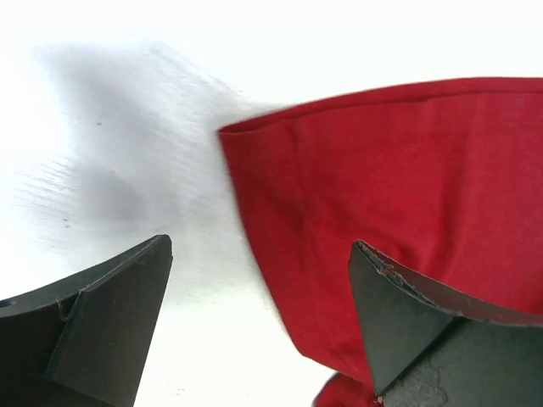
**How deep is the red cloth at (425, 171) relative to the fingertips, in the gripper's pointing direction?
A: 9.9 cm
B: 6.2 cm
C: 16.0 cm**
B

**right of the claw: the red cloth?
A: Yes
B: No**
A

